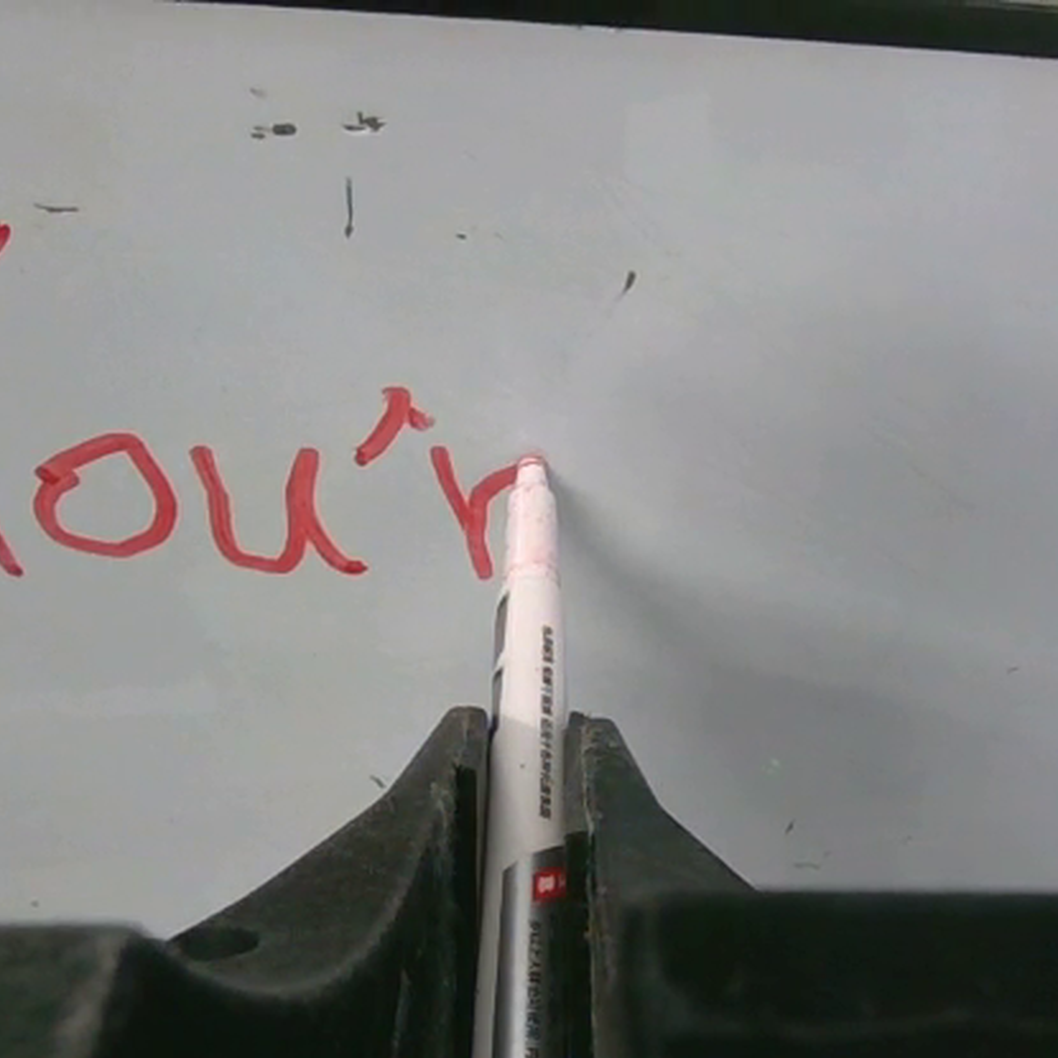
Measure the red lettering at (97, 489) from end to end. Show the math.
True span ≈ 2.1 cm
Edge pixels: (76, 447), (129, 554)
Span in the image = √((129 - 76)² + (554 - 447)²) = 119 px
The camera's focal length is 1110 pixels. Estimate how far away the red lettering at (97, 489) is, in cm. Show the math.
Depth = focal length × true span / span in the image = 1110 × 2.1 / 119 = 19.6 cm
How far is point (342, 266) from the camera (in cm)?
16.2
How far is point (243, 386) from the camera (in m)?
0.17
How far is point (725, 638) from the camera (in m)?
0.21
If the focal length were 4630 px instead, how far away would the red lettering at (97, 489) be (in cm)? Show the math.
Depth = focal length × true span / span in the image = 4630 × 2.1 / 119 = 81.7 cm
